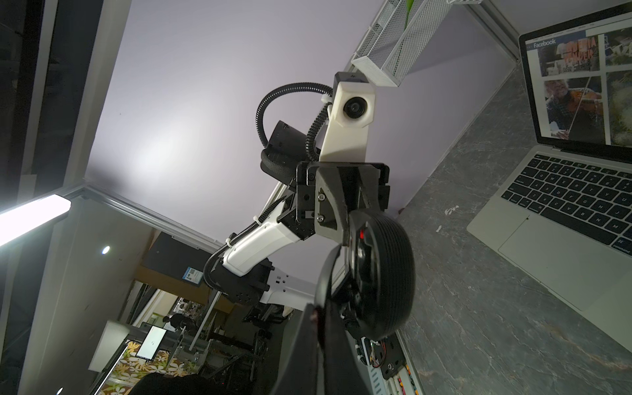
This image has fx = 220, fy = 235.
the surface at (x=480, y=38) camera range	62.2 cm
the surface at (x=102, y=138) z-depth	67.8 cm
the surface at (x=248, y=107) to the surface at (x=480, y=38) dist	68.8 cm
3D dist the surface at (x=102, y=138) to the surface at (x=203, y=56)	40.1 cm
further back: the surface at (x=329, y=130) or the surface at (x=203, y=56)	The surface at (x=203, y=56)
